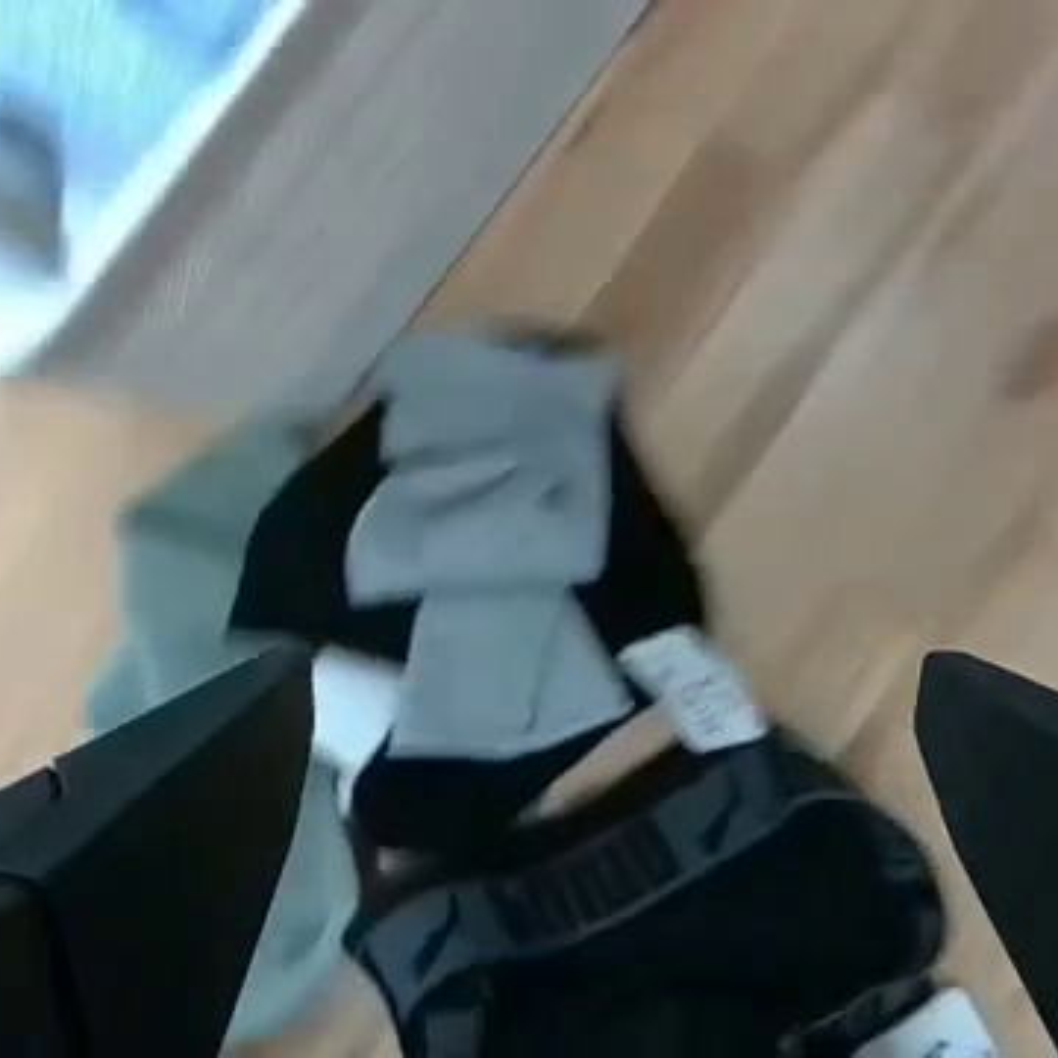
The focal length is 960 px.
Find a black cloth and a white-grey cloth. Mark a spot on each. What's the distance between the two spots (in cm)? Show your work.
Black cloth: at (436, 806), depth ≈ 34.1 cm
White-grey cloth: at (480, 527), depth ≈ 34.3 cm
Difference across the image ≈ 10.1 cm
Depth difference = 34.3 − 34.1 = 0.2 cm
Total distance = √(difference across the image² + depth difference²) = √(10.1² + 0.2²) = 10.1 cm
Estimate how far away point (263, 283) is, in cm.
21.7
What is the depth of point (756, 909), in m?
0.337
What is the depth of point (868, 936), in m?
0.333
